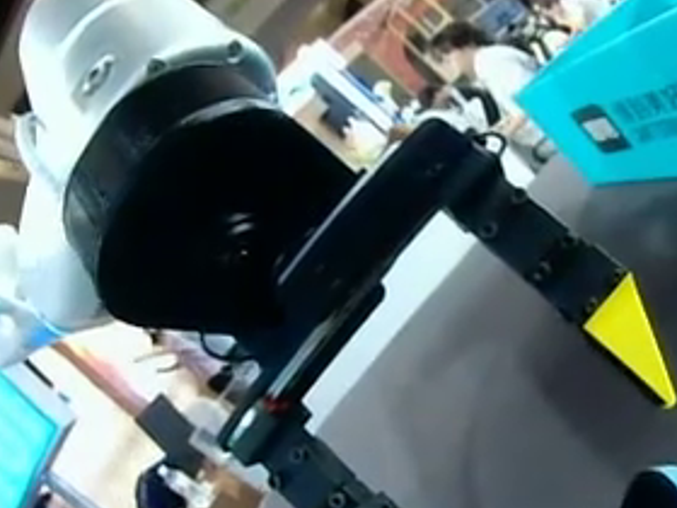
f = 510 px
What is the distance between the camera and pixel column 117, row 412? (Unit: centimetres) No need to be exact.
That's 402 centimetres.

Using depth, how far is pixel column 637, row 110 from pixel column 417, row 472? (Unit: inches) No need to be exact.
Around 14 inches, point to point.

